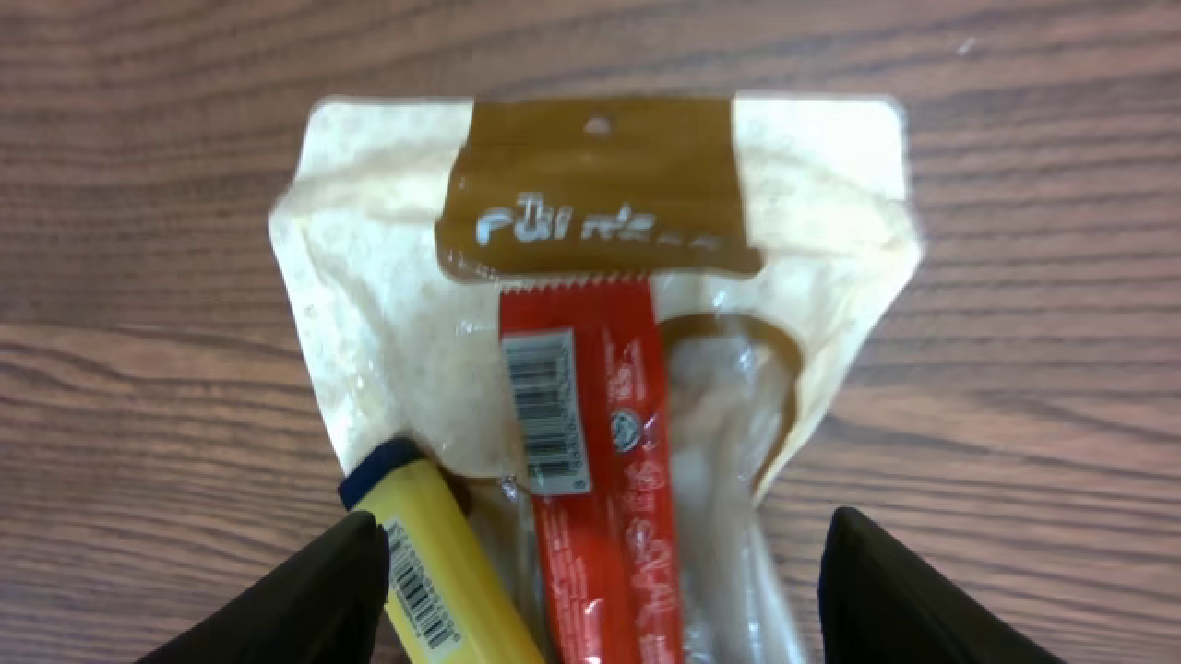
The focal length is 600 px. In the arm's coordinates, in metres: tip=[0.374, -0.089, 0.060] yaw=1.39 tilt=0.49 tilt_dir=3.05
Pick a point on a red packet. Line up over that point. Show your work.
Red packet: at (580, 334)
Spot straight below the gripper: (591, 511)
Gap right in the image ≈ -0.002 m
Gap up in the image ≈ 0.034 m
Image right, in the arm's axes = (cos(yaw), sin(yaw)) = (cos(1.39), sin(1.39)) = (0.180, 0.984)
Image up, in the arm's axes = (-sin(yaw), cos(yaw)) = (-0.984, 0.180)
Move = gap right × image right + gap up × image up = -0.002 × (0.180, 0.984) + 0.034 × (-0.984, 0.180) = (-0.034, 0.004) m
New position = tip + move = (0.374, -0.089) + (-0.034, 0.004) = (0.340, -0.085) m
Length of the move = √((-0.034)² + 0.004²) = 0.034 m
Lined up already (within 0.02 m)? 0.034 ≥ 0.02, so no
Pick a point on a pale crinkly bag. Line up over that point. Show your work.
Pale crinkly bag: at (462, 200)
Spot straight below the gripper: (591, 511)
Gap right in the image ≈ -0.031 m
Gap up in the image ≈ 0.064 m
Image right, in the arm's axes = (cos(yaw), sin(yaw)) = (cos(1.39), sin(1.39)) = (0.180, 0.984)
Image up, in the arm's axes = (-sin(yaw), cos(yaw)) = (-0.984, 0.180)
Move = gap right × image right + gap up × image up = -0.031 × (0.180, 0.984) + 0.064 × (-0.984, 0.180) = (-0.069, -0.019) m
New position = tip + move = (0.374, -0.089) + (-0.069, -0.019) = (0.305, -0.108) m
Length of the move = √((-0.069)² + (-0.019)²) = 0.072 m
Lined up already (within 0.02 m)? 0.072 ≥ 0.02, so no
